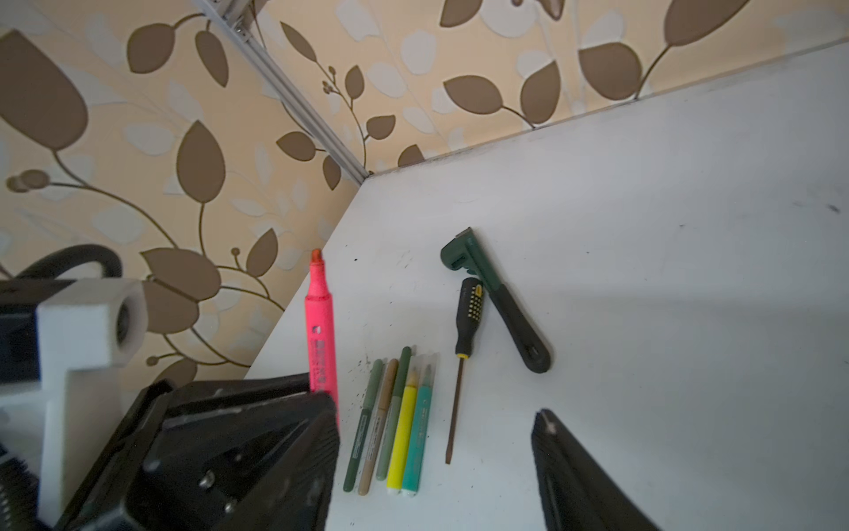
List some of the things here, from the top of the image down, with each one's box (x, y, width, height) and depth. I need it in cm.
green peeler: [440, 227, 111, 146]; 41.6 cm
pink highlighter: [305, 249, 34, 175]; 16.0 cm
black screwdriver: [445, 277, 38, 187]; 34.9 cm
green marker: [376, 346, 36, 135]; 33.9 cm
green marker: [343, 359, 40, 133]; 39.6 cm
brown marker: [358, 359, 41, 137]; 36.6 cm
teal marker: [402, 365, 30, 132]; 29.1 cm
yellow marker: [387, 368, 31, 126]; 31.1 cm

